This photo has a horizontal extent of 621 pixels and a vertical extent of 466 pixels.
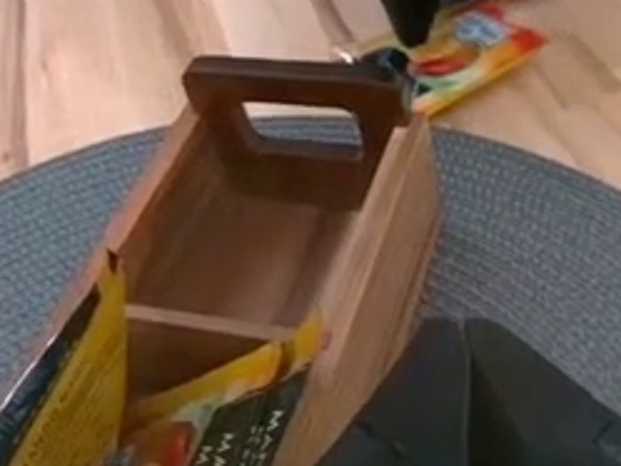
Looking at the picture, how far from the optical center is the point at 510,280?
0.814 ft

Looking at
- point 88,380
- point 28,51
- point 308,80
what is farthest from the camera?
point 28,51

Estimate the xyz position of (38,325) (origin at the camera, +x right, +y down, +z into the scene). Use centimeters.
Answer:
(-9.0, 3.1, 27.9)

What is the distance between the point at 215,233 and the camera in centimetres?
26.9

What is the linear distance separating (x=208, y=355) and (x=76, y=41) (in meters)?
0.248

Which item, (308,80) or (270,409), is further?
(308,80)

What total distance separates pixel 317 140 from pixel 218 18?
0.144 m

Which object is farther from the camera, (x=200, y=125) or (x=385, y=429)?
(x=200, y=125)

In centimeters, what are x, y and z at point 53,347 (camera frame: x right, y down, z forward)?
(-5.0, 2.2, 16.5)

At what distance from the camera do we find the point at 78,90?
370 mm

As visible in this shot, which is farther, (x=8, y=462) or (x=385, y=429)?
(x=8, y=462)

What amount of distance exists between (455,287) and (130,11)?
242 mm

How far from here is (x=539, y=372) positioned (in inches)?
3.34

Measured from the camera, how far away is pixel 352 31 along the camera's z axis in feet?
1.179

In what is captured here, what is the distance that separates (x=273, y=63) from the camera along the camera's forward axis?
0.240 meters

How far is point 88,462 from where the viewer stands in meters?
0.190

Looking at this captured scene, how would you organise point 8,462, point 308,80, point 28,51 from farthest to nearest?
point 28,51
point 308,80
point 8,462

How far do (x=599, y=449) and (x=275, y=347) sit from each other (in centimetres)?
12.3

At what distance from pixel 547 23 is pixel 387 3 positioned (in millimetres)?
72

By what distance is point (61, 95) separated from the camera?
37.1 cm

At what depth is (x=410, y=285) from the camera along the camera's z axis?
9.42 inches

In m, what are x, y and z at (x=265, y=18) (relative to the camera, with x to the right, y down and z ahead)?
(-0.020, -0.100, 0.379)

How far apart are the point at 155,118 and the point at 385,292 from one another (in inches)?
6.60
